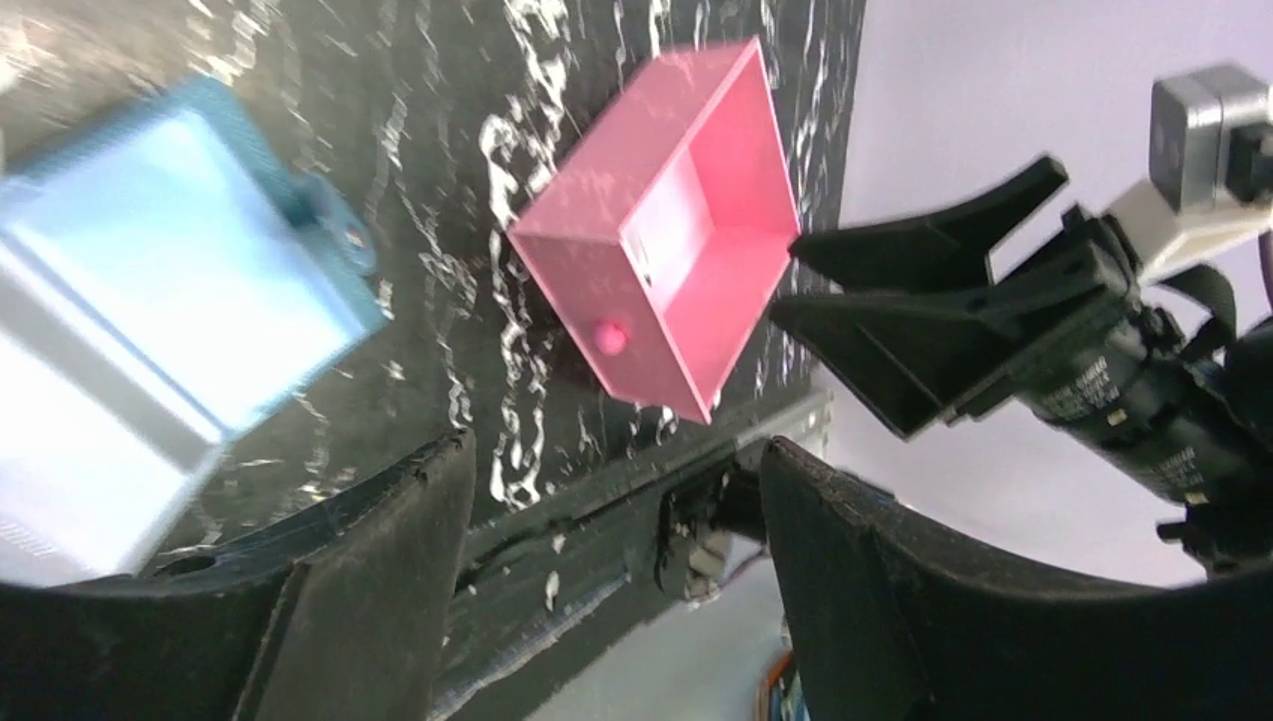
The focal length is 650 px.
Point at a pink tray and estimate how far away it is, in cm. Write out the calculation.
Position in the image: (661, 241)
Edges: (583, 355), (776, 120)
Apparent size = sqrt((776 - 583)^2 + (355 - 120)^2) = 304 px
True size: about 18.9 cm
Distance from the camera = focal length * true size / apparent size = 650 * 18.9 / 304 = 40.4 cm
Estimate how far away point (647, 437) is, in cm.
49.2
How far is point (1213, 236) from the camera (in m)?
0.232
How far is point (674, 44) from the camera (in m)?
0.423
